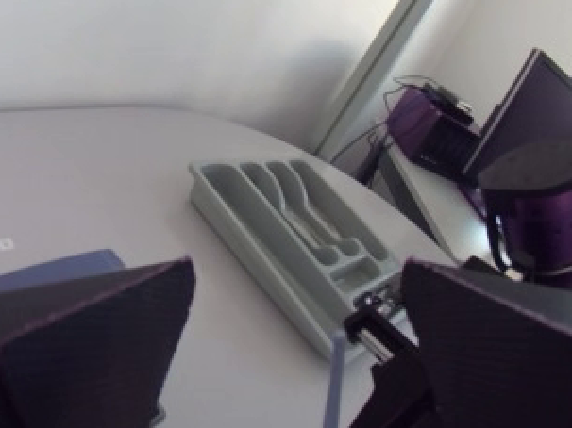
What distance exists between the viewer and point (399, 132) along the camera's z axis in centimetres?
143.2

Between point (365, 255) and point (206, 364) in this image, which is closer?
point (206, 364)

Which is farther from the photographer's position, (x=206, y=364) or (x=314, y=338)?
(x=314, y=338)

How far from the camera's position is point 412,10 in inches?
33.14

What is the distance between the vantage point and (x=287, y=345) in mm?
521

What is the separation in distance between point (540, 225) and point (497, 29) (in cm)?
217.6

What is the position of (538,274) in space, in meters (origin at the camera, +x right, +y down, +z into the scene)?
(0.133, 0.036, 0.198)

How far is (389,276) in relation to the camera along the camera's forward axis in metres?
0.692

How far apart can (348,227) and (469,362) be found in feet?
2.314

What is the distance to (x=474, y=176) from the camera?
1219mm

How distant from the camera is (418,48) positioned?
69.30 inches

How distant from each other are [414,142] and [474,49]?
3.410ft

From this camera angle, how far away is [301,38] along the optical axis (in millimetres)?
1052

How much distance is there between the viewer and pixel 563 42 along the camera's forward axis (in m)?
1.723

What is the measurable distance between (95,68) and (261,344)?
53.5 centimetres

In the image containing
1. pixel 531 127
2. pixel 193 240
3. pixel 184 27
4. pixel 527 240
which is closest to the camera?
pixel 527 240

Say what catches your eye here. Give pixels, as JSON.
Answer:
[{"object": "blue utensil", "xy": [333, 425]}, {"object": "tray", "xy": [299, 225]}]

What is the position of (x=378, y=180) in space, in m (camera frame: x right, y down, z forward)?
(0.350, -0.126, 1.592)
